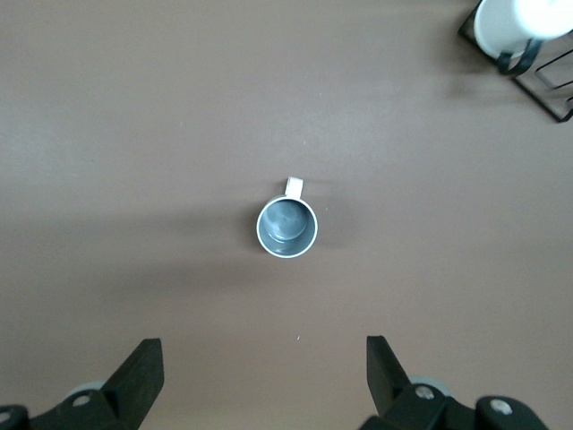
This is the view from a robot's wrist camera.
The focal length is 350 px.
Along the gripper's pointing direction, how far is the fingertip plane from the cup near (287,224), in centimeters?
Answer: 38.6 cm.
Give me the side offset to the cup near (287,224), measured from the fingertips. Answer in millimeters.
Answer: Right by 13 mm.
